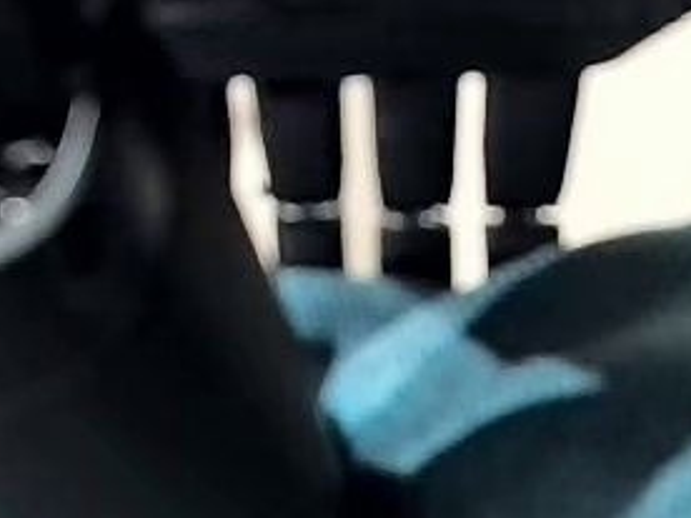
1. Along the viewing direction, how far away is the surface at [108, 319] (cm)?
6.4 centimeters
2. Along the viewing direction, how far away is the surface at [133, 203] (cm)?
6.3 centimeters
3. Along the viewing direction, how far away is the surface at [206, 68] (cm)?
7.3 centimeters
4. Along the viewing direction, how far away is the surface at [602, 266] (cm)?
10.7 centimeters
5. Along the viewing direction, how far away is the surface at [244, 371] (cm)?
7.5 centimeters
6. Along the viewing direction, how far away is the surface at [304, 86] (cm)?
12.5 centimeters
